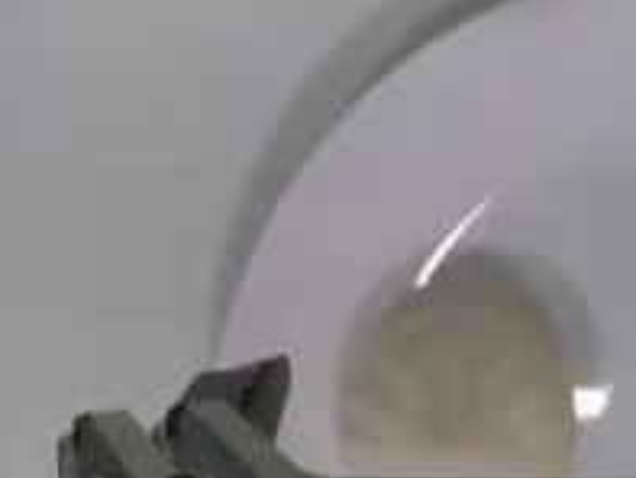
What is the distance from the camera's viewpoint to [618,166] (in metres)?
0.350

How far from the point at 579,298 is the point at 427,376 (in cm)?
5.8

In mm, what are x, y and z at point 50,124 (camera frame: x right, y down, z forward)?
(-92, -41, 379)

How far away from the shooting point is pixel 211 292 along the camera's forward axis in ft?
1.244

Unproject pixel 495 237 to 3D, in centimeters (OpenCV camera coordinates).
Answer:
(6.1, -0.1, 35.8)

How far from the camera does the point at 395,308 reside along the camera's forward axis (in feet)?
1.184

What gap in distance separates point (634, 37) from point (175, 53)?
0.158 m

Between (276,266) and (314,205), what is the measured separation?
2.4 cm

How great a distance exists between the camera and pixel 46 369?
1.271 feet

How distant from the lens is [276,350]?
35.7 cm

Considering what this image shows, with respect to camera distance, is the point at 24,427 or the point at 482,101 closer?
the point at 482,101

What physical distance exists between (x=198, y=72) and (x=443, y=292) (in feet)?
0.374

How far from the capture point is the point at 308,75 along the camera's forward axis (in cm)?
36.9

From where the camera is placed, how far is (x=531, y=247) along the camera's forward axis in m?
0.358

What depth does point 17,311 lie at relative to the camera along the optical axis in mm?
386

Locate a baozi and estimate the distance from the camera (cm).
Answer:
(472,369), 36.3 cm
